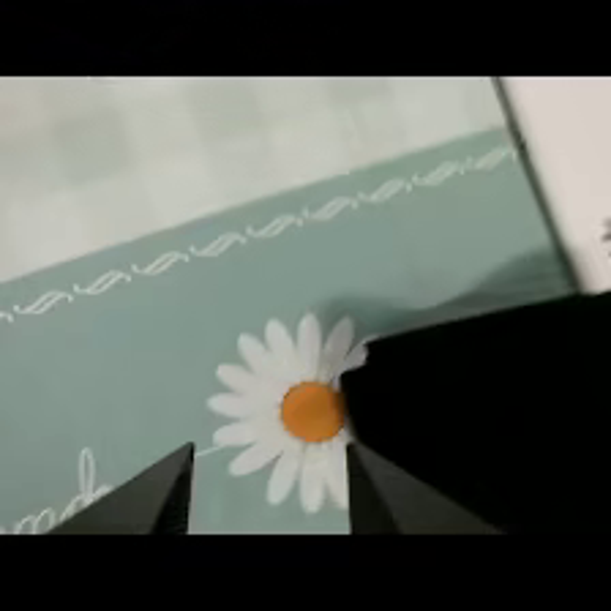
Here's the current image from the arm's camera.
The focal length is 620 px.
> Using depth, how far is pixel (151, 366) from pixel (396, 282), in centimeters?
15.9 centimeters
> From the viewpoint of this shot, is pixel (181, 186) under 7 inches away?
no
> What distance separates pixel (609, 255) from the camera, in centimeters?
39.3 centimeters
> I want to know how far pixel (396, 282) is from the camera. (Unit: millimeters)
387 millimeters
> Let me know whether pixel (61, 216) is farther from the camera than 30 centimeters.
yes
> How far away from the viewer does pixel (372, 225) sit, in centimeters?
38.9 centimeters
